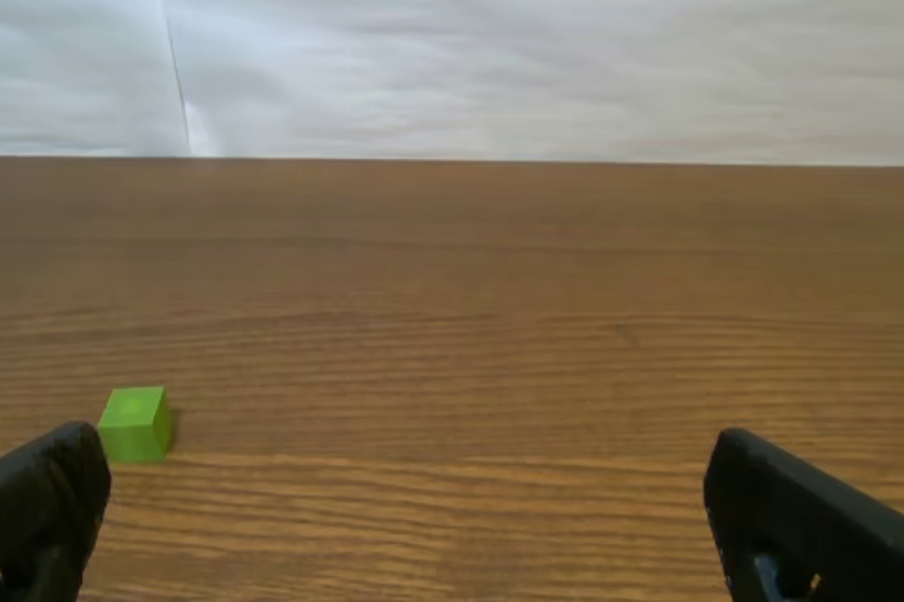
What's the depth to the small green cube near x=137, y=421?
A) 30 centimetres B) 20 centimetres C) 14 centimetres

A)

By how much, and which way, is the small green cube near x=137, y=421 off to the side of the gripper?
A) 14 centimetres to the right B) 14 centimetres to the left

B)

